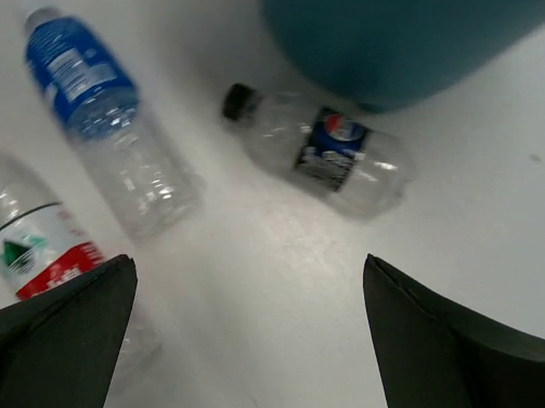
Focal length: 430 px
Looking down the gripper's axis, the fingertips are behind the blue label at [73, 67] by 181 millimetres.
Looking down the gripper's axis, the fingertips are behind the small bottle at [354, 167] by 143 millimetres.
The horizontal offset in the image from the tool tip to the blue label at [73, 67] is 129 millimetres to the left.
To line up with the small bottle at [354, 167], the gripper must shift right.
